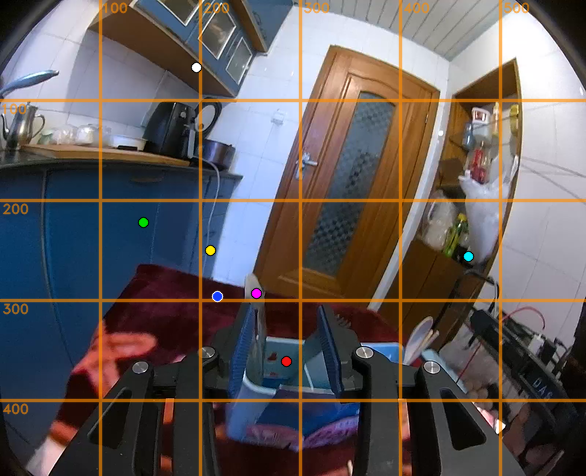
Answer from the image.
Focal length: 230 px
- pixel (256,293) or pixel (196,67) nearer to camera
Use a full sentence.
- Looking at pixel (256,293) and pixel (196,67), what sits nearer the lens is pixel (256,293).
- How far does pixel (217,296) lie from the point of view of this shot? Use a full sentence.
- Relative to the camera, pixel (217,296) sits at a depth of 40.8 cm.
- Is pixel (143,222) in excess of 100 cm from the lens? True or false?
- false
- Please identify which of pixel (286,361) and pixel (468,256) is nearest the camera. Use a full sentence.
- Of pixel (286,361) and pixel (468,256), nearest the camera position is pixel (286,361).
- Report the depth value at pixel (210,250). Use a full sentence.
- The range from the camera to pixel (210,250) is 143.7 cm.
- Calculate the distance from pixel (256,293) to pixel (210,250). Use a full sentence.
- The Euclidean distance from pixel (256,293) to pixel (210,250) measures 137.8 cm.
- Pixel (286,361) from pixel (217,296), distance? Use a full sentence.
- The vector from pixel (286,361) to pixel (217,296) has a length of 24.3 cm.
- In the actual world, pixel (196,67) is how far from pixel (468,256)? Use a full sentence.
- The real-world distance between pixel (196,67) and pixel (468,256) is approximately 159.5 cm.
